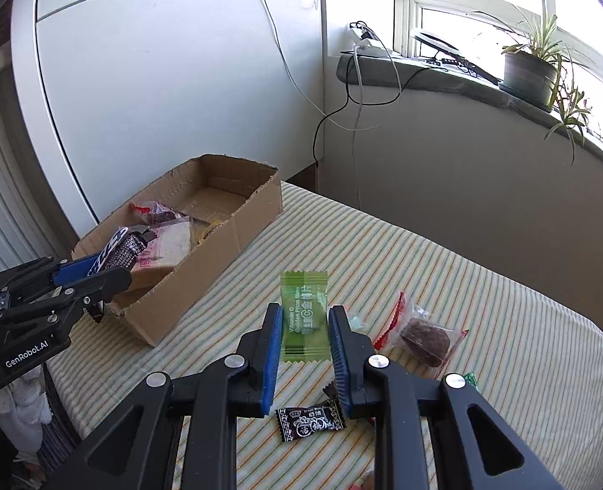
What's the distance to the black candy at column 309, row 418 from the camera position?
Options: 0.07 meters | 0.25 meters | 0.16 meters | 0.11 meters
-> 0.16 meters
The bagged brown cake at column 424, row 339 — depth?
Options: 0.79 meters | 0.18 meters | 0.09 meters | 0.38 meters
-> 0.18 meters
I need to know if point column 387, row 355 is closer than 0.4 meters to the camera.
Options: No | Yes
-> Yes
